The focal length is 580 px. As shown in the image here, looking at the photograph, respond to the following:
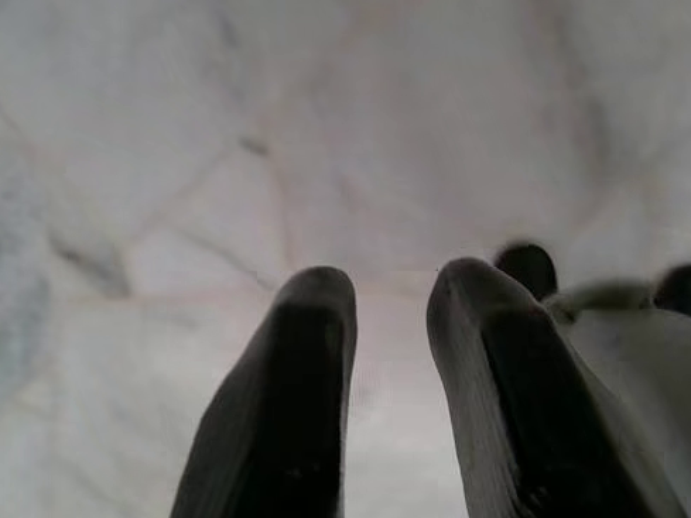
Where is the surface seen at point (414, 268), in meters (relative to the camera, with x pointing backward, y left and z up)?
(-0.647, -0.077, -0.011)

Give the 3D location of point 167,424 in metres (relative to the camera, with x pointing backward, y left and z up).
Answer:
(-0.712, 0.218, -0.203)

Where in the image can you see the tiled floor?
[180,95]

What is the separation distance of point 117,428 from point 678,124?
738 mm

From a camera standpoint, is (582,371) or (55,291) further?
(55,291)

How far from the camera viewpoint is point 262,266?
0.670 meters

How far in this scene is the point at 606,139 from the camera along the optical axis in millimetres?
607

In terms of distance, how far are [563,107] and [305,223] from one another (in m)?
0.307

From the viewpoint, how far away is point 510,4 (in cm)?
60.9

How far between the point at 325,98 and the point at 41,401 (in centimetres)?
53.0

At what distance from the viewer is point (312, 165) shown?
0.651 meters

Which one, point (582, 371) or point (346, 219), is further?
point (346, 219)

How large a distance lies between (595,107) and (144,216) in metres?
0.523

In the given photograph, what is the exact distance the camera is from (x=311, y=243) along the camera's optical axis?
0.660 meters

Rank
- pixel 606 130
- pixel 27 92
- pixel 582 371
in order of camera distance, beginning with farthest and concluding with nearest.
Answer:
pixel 27 92 → pixel 606 130 → pixel 582 371

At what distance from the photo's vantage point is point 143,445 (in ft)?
2.378

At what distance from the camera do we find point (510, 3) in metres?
0.609

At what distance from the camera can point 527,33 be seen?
60.9 cm
